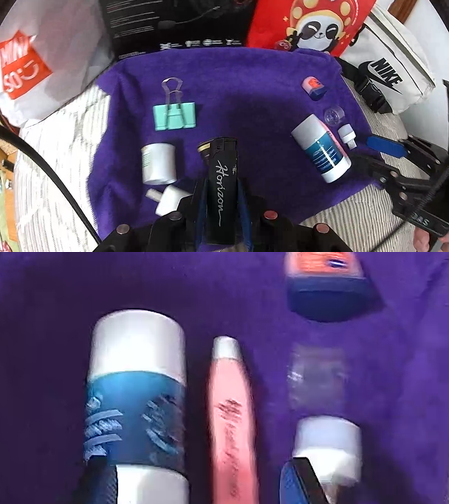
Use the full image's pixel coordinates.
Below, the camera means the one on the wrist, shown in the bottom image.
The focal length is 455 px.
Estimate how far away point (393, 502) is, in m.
0.146
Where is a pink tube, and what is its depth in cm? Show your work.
Location: (233, 441)
Opposite edges: (210, 449), (254, 446)
Apparent size = sqrt((254 - 210)^2 + (449 - 446)^2) = 44 px
Physical size: about 1.7 cm
Depth = focal length * physical size / apparent size = 455 * 1.7 / 44 = 17.6 cm
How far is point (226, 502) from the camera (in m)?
0.154
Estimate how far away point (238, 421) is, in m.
0.170
